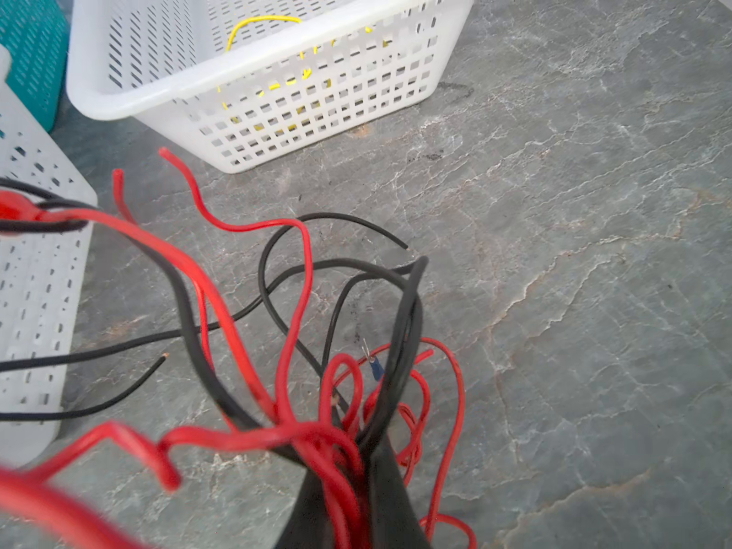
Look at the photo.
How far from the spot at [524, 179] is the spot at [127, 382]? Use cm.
30.7 centimetres
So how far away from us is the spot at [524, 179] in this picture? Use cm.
22.3 centimetres
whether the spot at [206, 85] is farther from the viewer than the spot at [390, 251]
no
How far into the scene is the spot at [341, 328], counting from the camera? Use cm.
20.2 centimetres
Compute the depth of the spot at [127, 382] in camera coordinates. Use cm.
20.6 centimetres
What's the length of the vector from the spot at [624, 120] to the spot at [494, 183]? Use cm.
10.5 centimetres
